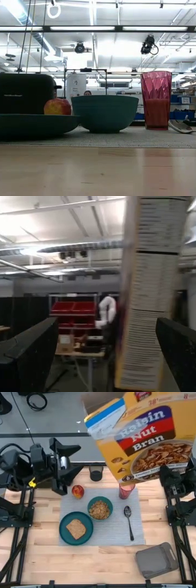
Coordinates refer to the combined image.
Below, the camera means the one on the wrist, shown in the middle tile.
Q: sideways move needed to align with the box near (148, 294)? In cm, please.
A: 4.7 centimeters right
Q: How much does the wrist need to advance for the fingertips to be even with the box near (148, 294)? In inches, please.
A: ~3.2 inches
